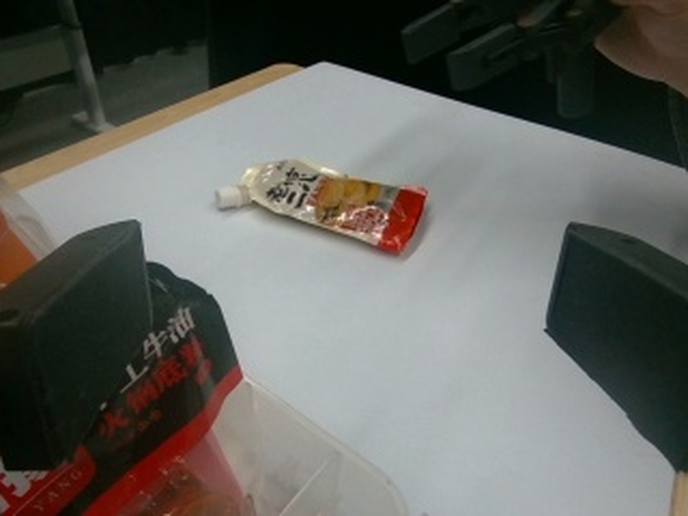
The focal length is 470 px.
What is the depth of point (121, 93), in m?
2.10
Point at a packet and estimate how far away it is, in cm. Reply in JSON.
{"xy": [368, 209], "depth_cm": 38.2}
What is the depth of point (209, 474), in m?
0.18
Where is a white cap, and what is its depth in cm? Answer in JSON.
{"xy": [233, 196], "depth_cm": 39.3}
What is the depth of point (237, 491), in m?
0.19
